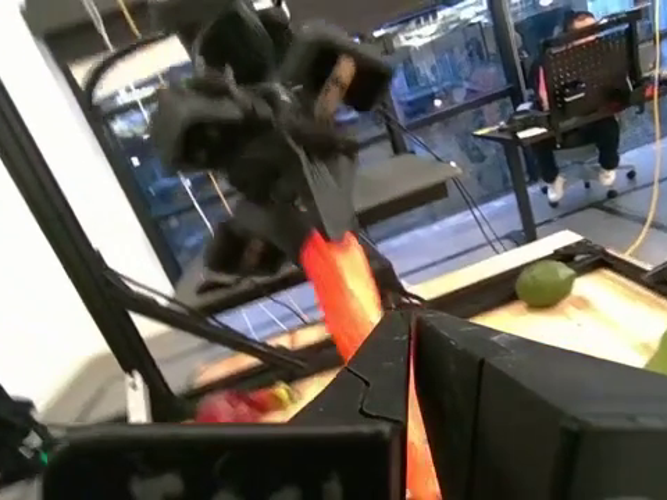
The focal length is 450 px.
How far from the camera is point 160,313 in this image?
67.0 cm

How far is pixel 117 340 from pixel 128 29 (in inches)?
131.07

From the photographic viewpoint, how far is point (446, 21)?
11.139 feet

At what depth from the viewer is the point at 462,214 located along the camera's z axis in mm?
3644

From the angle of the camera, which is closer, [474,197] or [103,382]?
[103,382]

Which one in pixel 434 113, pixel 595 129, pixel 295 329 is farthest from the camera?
pixel 434 113

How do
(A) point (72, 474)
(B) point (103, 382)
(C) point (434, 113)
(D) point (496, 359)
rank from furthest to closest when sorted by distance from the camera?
(C) point (434, 113) > (B) point (103, 382) > (D) point (496, 359) > (A) point (72, 474)

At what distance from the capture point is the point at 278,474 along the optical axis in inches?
1.43

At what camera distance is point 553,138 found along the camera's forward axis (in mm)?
2181

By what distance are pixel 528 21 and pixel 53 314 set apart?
4099 millimetres

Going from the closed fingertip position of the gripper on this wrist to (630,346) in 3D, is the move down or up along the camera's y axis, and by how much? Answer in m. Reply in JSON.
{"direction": "down", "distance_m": 0.095}

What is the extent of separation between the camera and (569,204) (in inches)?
124.95

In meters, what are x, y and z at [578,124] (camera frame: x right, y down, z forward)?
(1.207, -0.619, 2.115)

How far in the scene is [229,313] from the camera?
3.540 feet

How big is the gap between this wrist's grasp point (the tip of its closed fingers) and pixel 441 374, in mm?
36

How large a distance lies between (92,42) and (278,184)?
3.740m

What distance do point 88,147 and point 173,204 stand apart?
712 mm

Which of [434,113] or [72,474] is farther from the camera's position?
[434,113]

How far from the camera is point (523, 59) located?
3.490 metres

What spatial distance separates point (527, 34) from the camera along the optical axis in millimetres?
3444

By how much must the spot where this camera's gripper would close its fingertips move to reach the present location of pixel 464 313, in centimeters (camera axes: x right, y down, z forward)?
(18.6, 7.9, 57.6)

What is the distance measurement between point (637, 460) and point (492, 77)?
3967 millimetres

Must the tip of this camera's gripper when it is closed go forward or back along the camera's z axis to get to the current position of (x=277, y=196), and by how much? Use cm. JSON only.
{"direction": "forward", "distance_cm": 19.9}

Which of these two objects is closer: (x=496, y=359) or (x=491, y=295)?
(x=496, y=359)

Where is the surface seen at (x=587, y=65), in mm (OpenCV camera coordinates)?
(1187, -863, 2005)

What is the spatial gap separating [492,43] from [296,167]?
3.755 m

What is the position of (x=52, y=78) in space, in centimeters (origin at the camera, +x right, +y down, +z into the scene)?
(-198.0, -121.3, 330.3)
